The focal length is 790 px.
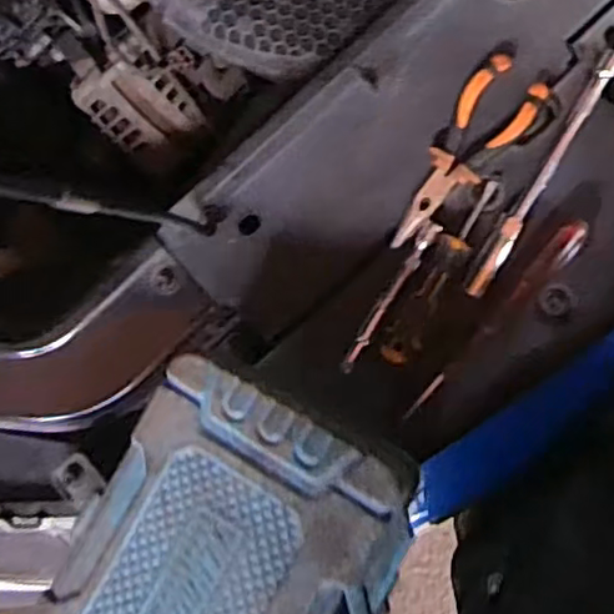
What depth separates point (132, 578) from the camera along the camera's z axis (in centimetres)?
50.4

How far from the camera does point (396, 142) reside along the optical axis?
1.877 feet

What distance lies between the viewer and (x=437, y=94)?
0.564 metres

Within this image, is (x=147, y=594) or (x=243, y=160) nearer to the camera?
(x=147, y=594)

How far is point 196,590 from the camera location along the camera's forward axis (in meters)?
0.489

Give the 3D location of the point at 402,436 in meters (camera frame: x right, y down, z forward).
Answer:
(0.071, 0.092, 0.578)

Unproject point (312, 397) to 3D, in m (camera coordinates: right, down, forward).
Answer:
(0.007, 0.067, 0.609)

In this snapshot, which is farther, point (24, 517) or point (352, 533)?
point (24, 517)

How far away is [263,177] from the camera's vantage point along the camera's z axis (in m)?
0.584

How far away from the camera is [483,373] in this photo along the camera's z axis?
1.850 feet

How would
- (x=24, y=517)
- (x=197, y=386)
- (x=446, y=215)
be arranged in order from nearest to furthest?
(x=197, y=386) < (x=446, y=215) < (x=24, y=517)

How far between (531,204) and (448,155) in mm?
70

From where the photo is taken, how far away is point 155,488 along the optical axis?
0.509 m

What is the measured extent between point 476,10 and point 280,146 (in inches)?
6.89

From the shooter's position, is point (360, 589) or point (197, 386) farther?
point (197, 386)

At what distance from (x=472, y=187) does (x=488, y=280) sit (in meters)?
0.071

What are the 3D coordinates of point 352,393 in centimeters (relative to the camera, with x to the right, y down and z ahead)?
(3.6, 6.3, 59.3)

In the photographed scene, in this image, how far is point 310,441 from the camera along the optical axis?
47.7 cm

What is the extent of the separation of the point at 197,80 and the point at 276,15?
17.9 centimetres

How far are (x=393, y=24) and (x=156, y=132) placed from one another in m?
0.317

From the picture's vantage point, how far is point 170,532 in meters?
0.501

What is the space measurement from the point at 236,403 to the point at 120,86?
40.5 centimetres

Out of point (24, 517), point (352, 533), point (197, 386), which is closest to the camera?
point (352, 533)
